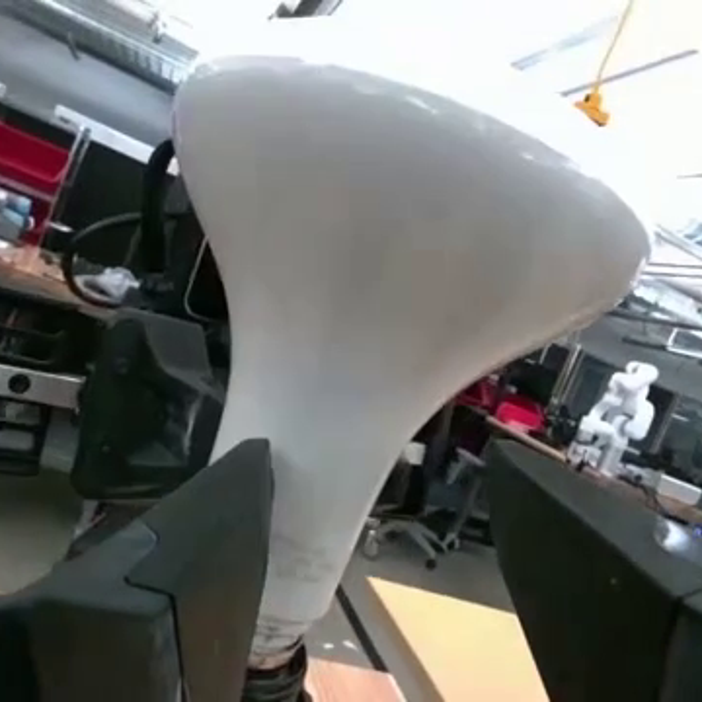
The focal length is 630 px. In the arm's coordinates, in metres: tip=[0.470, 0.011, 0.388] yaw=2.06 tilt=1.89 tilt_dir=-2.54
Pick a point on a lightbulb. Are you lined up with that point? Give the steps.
Lightbulb: at (424, 244)
Spot straight below the gripper: (382, 461)
Gap right in the picture ~ -0.006 m, after correcting for the viewing angle (in raw pixels, the point is right of the landing spot)
Gap up in the picture ~ -0.011 m, after correcting for the viewing angle (in raw pixels, the point is above the landing spot)
Picture right, in the arm's axes = (cos(yaw), sin(yaw)) = (cos(2.06), sin(2.06)) = (-0.470, 0.883)
Picture up, in the arm's axes = (-sin(yaw), cos(yaw)) = (-0.883, -0.470)
Move = gap right * picture right + gap up * picture up = -0.006 * (-0.470, 0.883) + (-0.011) * (-0.883, -0.470) = (0.013, 0.000) m
Goal = tip + move = (0.470, 0.011) + (0.013, 0.000) = (0.483, 0.011) m
Distance to move = sqrt(0.013**2 + 0.000**2) = 0.013 m
Lined up (within 0.02 m)? 0.013 < 0.02, so yes
